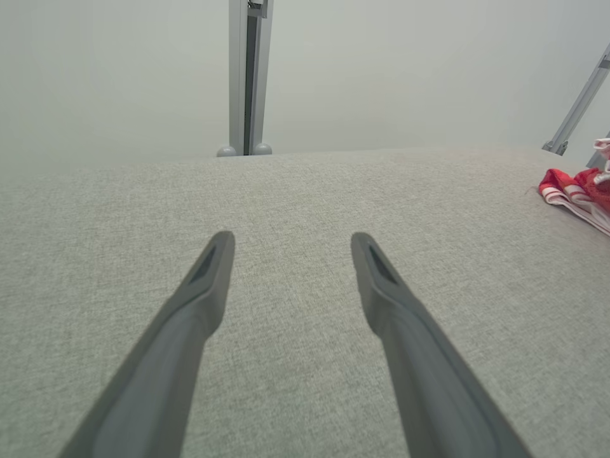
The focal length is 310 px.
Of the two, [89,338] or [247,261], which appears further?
[247,261]

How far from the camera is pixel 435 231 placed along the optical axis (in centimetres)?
24.8

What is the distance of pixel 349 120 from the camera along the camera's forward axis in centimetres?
68.7

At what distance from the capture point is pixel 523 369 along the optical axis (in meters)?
0.162

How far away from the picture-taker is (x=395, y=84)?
2.200 ft

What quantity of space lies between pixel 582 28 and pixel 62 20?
1121 mm

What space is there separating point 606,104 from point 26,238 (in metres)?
1.334

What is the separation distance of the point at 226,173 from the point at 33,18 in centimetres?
37.9

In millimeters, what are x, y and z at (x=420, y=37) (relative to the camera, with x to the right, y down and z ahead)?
(239, -393, 624)

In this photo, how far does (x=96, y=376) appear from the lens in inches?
5.22

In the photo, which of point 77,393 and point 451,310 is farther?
point 451,310

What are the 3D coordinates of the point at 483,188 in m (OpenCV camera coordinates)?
(0.187, -0.043, 0.326)

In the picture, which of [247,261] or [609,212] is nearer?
[247,261]

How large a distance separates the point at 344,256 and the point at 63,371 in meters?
0.159

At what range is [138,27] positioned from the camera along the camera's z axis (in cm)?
44.1

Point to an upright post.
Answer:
[246,77]

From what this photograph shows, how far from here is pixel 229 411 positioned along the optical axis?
0.426ft

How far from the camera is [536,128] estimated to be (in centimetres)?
93.0
